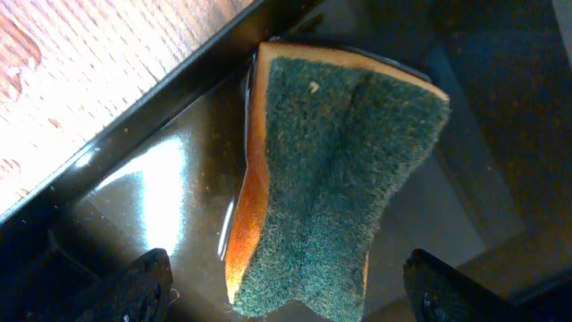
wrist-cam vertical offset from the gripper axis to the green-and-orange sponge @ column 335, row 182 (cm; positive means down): -2.8
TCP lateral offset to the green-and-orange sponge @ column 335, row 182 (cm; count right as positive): 1.5
